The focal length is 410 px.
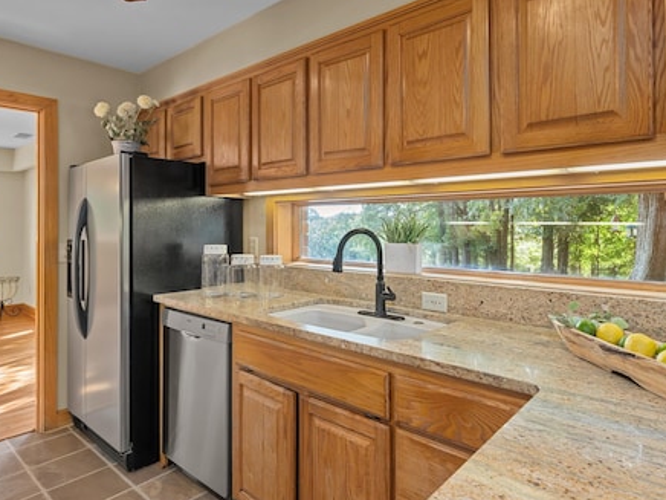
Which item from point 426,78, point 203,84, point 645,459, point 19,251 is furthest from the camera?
point 19,251

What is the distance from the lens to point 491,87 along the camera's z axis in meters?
1.41

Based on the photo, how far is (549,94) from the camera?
128 centimetres

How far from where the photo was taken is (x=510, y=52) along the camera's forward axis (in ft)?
4.44

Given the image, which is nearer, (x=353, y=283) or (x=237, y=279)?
(x=353, y=283)

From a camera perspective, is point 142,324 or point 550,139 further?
point 142,324

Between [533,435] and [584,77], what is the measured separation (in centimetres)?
105

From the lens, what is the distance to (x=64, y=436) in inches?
112

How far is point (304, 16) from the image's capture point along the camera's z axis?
212cm

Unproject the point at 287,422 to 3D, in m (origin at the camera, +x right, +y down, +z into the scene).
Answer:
(-0.17, 0.67, 1.67)

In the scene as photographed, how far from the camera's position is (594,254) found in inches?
62.1

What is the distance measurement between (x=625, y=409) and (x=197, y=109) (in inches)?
105

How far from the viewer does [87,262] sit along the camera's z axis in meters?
2.63

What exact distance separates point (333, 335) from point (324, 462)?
0.46 meters

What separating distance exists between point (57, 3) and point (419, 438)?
2847 millimetres

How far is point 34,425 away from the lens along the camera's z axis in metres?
2.96

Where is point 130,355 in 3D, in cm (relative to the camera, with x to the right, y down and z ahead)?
(-111, 57, 235)

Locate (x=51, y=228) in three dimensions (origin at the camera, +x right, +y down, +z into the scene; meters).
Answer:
(-1.97, -0.16, 2.96)

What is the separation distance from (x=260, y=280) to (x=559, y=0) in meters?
2.03

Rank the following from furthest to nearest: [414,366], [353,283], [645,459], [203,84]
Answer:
[203,84]
[353,283]
[414,366]
[645,459]

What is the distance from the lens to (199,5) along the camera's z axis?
2.31 meters

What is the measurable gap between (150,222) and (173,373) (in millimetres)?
843

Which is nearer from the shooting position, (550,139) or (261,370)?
(550,139)
